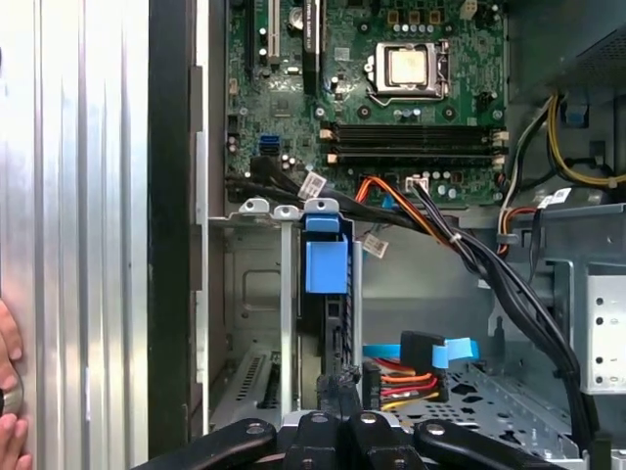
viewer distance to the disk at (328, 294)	201 mm
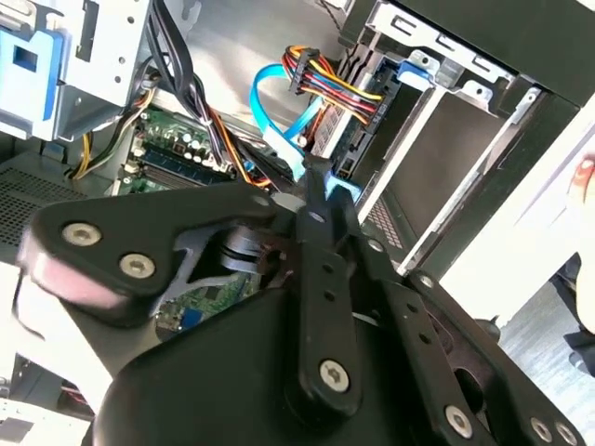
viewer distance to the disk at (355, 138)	219 mm
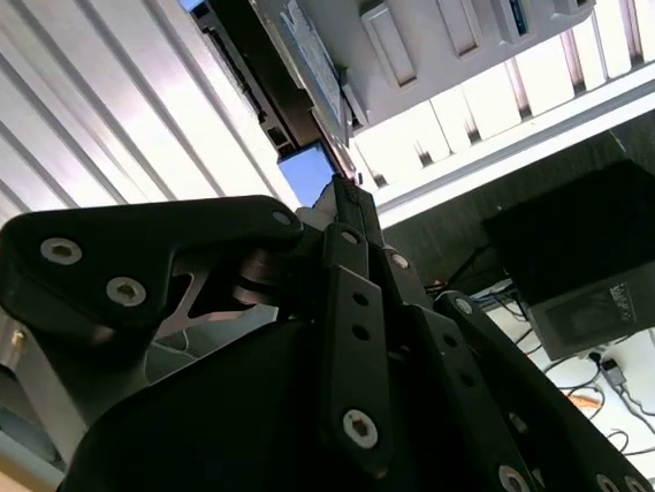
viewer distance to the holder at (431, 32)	300 mm
